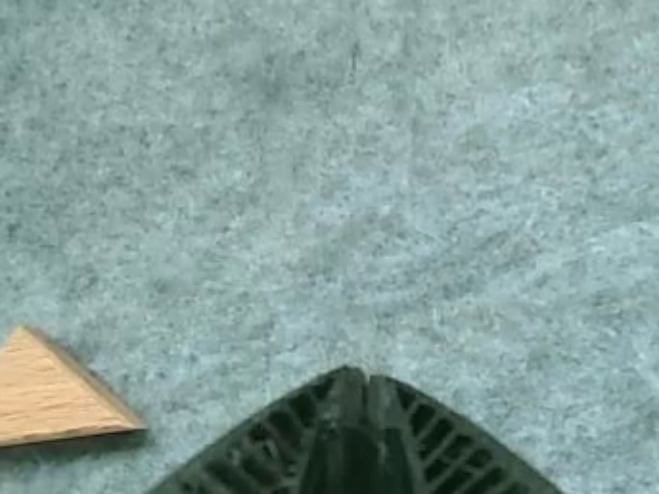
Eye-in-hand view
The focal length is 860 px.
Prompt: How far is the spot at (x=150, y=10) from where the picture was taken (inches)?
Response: Maybe 8.4 inches.

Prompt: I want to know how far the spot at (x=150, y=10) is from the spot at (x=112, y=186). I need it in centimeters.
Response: About 4.5 centimeters.

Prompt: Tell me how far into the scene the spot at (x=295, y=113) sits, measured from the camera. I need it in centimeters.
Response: It's about 19.9 centimeters away.

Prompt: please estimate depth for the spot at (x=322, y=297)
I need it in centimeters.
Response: It's roughly 18.8 centimeters from the lens.

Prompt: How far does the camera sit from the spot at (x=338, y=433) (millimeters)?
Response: Around 112 millimeters.

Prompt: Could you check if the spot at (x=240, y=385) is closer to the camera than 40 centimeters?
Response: Yes

